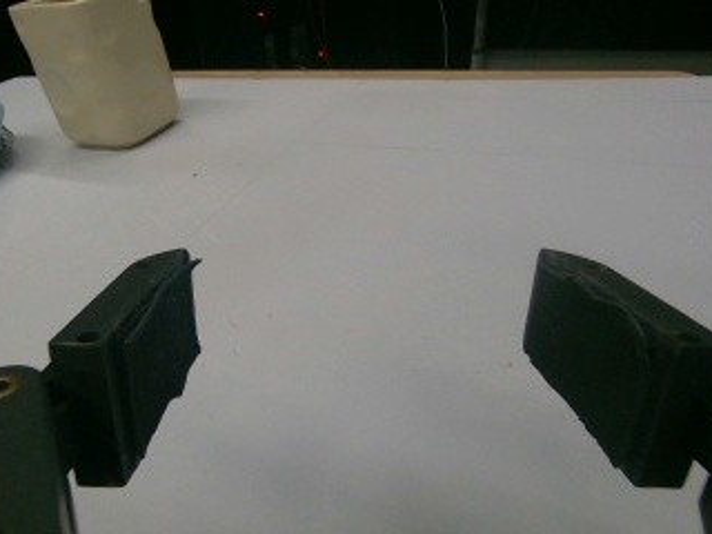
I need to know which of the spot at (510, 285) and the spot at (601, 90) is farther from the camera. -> spot at (601, 90)
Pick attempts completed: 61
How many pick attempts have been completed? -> 61 pick attempts
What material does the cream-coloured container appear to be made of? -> Ceramic or plastic
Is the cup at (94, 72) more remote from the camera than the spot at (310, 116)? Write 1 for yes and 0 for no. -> 0
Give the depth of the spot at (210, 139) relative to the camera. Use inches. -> 14.8
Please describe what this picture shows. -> Two dark gripper fingers are held open above a mostly empty white surface, with a cream-coloured container standing towards the upper left and a dark background beyond.
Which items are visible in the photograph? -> Gripper fingers, a cream container, a white table
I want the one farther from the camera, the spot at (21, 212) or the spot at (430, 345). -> spot at (21, 212)
